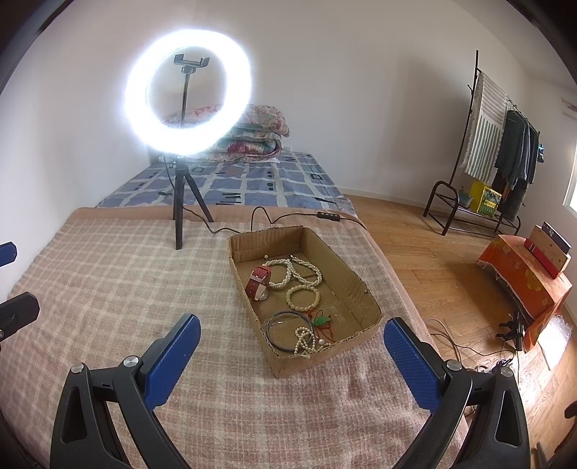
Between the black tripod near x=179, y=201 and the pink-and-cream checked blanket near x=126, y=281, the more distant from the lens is the black tripod.
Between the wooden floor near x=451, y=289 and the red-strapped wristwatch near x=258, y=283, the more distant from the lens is the wooden floor.
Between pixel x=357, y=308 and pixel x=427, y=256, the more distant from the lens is pixel x=427, y=256.
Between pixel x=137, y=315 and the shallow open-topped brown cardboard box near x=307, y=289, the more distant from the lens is the shallow open-topped brown cardboard box near x=307, y=289.
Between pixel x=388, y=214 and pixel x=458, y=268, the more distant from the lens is pixel x=388, y=214.
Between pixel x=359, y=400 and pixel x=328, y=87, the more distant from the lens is pixel x=328, y=87.
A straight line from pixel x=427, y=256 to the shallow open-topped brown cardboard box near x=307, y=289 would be 115.7 cm long.
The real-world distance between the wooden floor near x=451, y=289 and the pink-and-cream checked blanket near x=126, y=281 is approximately 135.5 cm.
